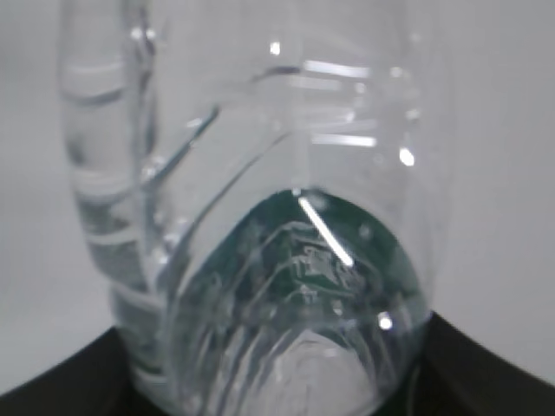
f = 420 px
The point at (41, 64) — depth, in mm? Close to 242 mm.
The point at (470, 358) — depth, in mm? It's about 74 mm away.
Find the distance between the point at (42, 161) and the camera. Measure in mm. Approximately 251 mm.
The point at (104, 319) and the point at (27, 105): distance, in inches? approx 6.5 in
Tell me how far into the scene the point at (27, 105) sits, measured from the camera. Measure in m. That's 0.237 m.
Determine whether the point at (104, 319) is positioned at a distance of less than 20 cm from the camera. No.
